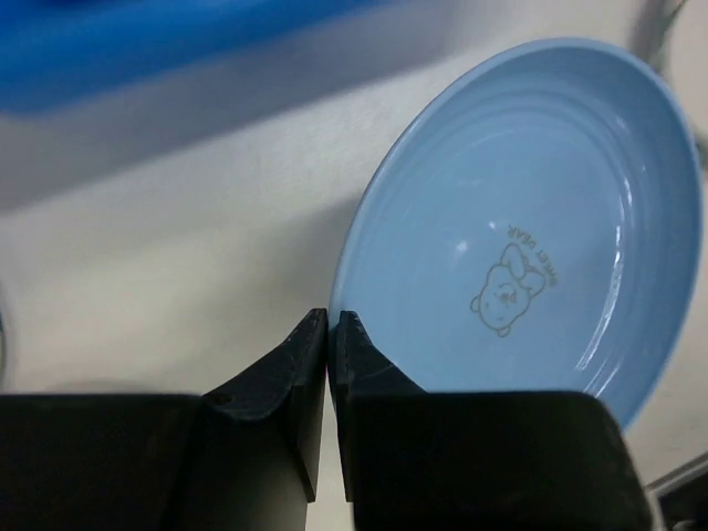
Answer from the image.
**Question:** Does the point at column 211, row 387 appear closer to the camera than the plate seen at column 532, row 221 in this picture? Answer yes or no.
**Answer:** no

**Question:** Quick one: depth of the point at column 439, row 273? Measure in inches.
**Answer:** 7.0 in

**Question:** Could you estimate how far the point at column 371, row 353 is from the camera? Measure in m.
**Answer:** 0.100 m

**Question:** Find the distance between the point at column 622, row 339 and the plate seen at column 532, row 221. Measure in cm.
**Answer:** 9.0 cm

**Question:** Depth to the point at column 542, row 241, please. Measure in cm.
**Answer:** 19.5 cm

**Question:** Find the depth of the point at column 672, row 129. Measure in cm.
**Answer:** 17.9 cm

